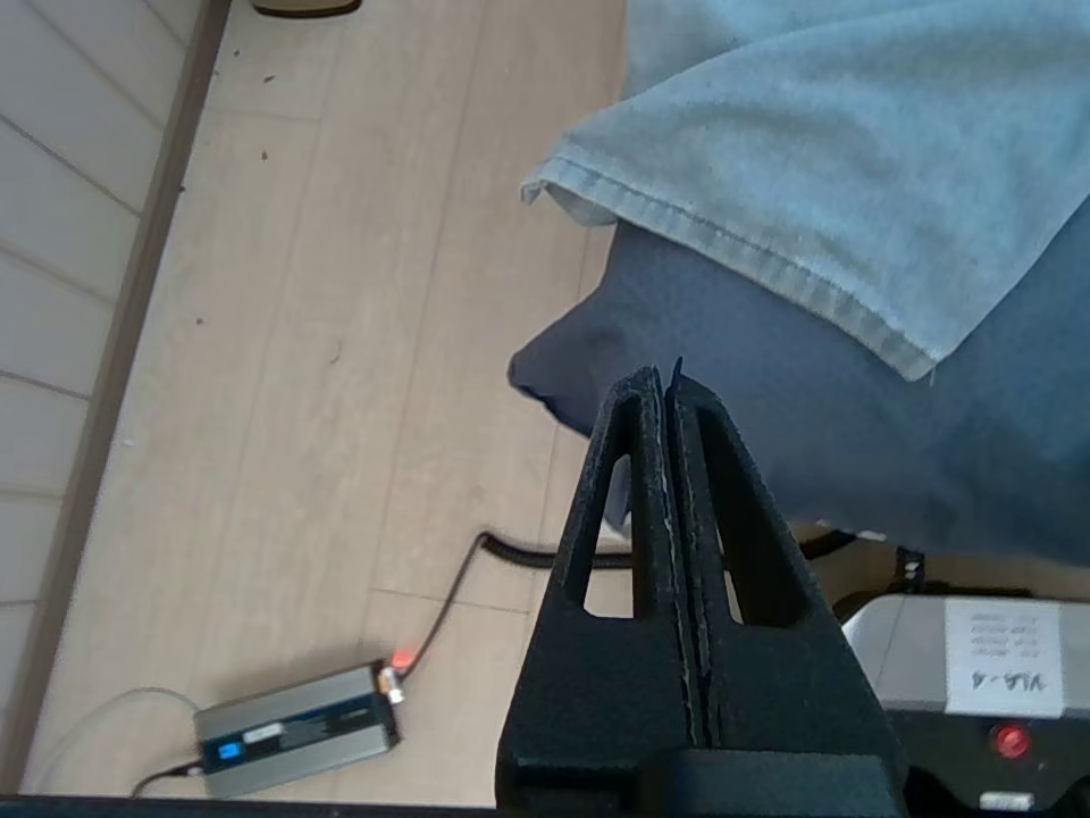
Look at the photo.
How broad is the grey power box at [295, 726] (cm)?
around 11.0 centimetres
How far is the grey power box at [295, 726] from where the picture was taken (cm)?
around 92.6 centimetres
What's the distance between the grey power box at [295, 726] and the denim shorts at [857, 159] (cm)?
around 91.7 centimetres
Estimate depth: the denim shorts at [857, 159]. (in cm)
around 35.2 centimetres
